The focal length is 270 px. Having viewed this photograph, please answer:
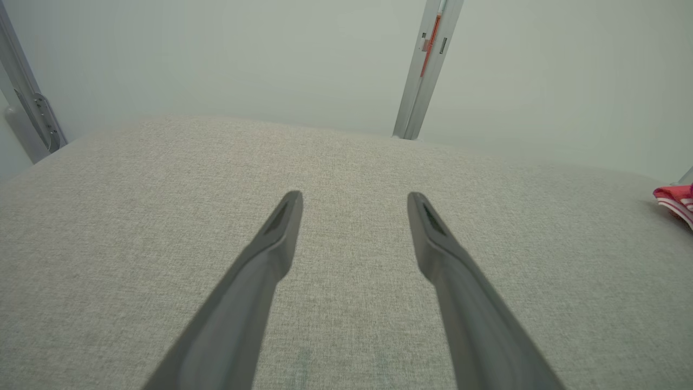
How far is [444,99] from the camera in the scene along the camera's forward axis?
69.6 cm

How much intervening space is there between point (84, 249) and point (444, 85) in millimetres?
731

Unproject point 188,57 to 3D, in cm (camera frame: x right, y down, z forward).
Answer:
(-38.8, -31.6, 63.4)

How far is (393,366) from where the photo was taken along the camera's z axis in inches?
6.30

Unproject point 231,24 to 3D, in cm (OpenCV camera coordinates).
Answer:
(-26.4, -37.0, 59.3)

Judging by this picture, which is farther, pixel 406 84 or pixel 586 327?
pixel 406 84

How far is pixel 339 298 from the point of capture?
0.618 feet

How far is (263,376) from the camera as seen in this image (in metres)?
0.148

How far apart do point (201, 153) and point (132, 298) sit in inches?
7.35

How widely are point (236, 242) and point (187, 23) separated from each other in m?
0.631

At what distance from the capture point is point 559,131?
741 mm

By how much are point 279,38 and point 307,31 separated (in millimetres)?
67

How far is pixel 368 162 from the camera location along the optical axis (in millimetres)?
342

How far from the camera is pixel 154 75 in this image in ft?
2.163

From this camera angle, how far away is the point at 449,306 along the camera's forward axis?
2.68 inches

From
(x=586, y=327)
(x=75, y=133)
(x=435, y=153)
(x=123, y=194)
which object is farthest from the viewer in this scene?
(x=75, y=133)

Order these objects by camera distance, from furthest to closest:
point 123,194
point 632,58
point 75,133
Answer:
point 75,133 → point 632,58 → point 123,194

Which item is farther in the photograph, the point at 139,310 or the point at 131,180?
the point at 131,180

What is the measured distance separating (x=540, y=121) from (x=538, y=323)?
724 mm

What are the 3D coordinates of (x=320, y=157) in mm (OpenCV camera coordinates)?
(-33, -36, 337)

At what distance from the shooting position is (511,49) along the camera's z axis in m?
0.619

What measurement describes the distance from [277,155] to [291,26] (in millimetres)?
423
